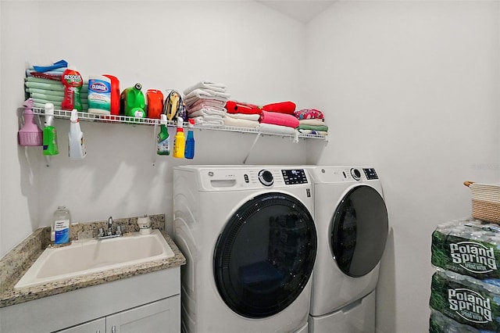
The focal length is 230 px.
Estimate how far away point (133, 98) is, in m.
1.436
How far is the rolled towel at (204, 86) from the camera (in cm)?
158.8
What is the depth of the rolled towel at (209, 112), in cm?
161.1
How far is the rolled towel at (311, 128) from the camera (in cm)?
225.0
